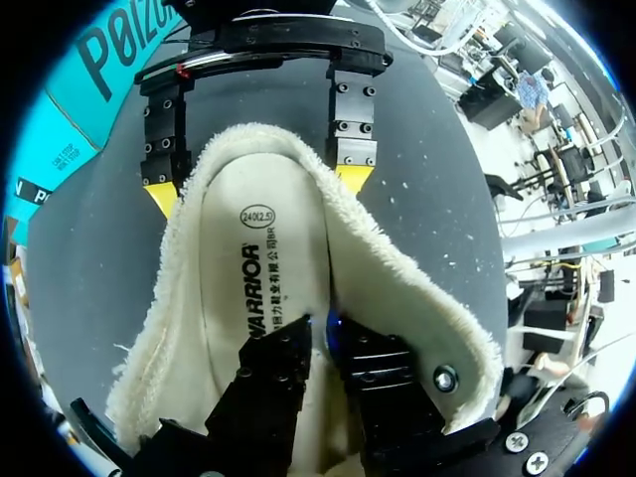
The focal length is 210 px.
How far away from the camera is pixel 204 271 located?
9.0 cm

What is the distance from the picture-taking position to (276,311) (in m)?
0.10

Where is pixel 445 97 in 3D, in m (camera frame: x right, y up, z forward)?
(0.163, 0.205, 0.200)

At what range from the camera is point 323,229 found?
98 millimetres

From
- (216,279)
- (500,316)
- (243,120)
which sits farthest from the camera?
(500,316)

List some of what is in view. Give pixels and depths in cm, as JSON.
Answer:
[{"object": "insole", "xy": [263, 257], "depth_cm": 9.6}]

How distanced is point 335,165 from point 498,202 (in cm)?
117.3

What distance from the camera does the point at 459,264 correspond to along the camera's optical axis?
0.16 m

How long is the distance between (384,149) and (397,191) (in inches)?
1.48

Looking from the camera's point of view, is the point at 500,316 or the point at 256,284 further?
the point at 500,316

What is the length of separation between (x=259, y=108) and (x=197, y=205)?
0.11m

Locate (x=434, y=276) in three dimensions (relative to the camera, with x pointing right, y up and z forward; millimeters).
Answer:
(84, -24, 147)

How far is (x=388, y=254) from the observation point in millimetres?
73

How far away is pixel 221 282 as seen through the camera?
0.09 metres

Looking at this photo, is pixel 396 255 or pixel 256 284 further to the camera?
pixel 256 284

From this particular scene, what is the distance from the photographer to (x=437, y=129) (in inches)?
7.00

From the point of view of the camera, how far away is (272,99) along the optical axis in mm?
138

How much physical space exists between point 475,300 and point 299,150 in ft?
0.63
